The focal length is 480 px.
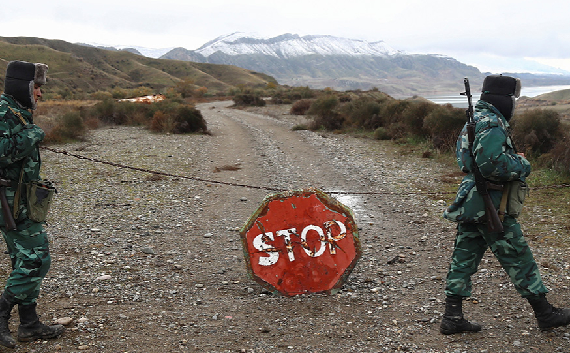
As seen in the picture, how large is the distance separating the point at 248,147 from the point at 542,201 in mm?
10625

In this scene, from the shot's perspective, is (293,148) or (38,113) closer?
(293,148)

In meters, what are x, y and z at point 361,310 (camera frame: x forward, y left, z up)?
(4.76, -0.76, -1.34)

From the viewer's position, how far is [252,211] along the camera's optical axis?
905 cm

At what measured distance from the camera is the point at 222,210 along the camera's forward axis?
911cm

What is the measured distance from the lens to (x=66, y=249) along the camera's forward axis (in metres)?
6.55

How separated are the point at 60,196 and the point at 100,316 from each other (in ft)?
20.1

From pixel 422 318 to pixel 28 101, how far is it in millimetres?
4061

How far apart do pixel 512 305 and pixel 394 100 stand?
60.1 ft

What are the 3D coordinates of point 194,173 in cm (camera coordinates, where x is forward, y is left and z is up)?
(1288, 243, 8)

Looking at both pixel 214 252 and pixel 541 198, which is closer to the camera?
pixel 214 252

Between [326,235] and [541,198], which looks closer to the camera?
[326,235]

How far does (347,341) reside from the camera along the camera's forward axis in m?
4.11

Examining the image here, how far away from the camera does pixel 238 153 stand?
16294 millimetres

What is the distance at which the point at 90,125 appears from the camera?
2268 centimetres

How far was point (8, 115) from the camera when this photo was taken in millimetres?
3953

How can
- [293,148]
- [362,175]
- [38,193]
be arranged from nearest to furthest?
[38,193] → [362,175] → [293,148]

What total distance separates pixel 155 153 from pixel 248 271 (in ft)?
38.4

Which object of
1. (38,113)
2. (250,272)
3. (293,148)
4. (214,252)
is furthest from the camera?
(38,113)

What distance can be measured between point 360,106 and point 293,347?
18615 millimetres

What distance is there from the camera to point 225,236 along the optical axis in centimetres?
744

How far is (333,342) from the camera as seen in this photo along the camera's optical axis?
4.08m

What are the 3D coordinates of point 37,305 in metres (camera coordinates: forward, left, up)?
(4.79, 2.50, -1.31)
